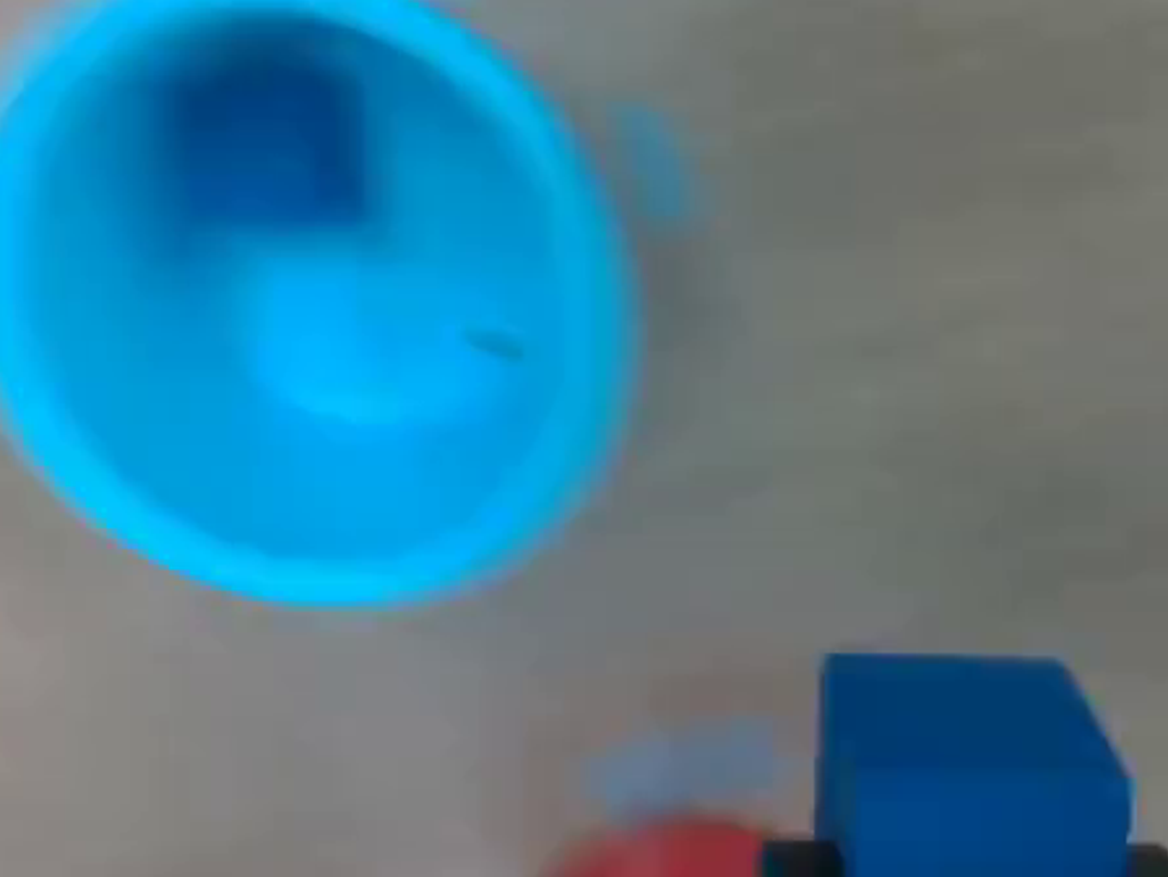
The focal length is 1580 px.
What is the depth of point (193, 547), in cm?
26.0
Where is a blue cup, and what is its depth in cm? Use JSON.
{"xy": [292, 305], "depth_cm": 31.7}
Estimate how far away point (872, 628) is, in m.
0.34
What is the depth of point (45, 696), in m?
0.35
